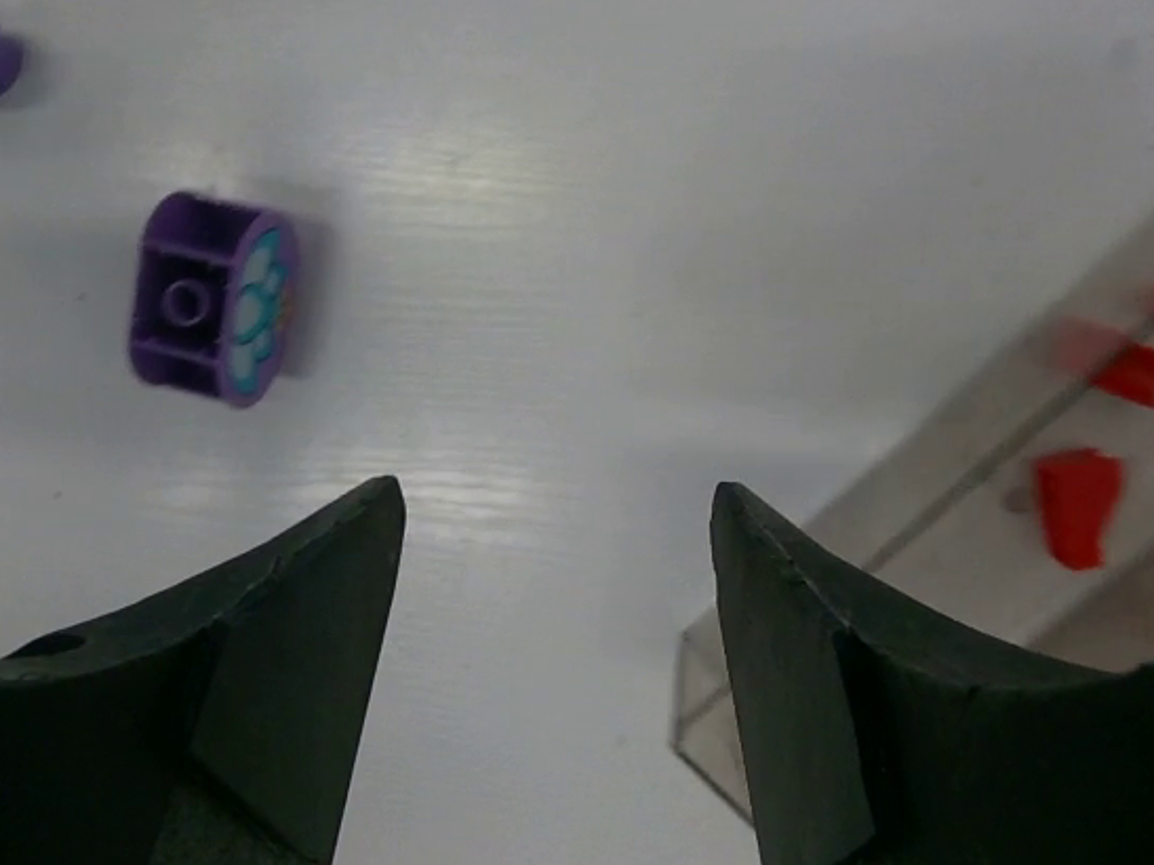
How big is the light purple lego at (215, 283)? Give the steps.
Physical size ≈ 6.0 cm
Endpoints: (194, 390), (232, 202)
Size in pixels = √((232 − 194)² + (390 − 202)²) = 192 px
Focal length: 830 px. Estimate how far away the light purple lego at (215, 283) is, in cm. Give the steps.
Depth = focal length × physical size / size in pixels = 830 × 6.0 / 192 = 25.9 cm
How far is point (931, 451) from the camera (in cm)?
26.3
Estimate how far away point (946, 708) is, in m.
0.05
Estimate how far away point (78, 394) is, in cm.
29.7
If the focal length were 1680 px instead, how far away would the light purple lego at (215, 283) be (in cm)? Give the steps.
Depth = focal length × physical size / size in pixels = 1680 × 6.0 / 192 = 52.5 cm
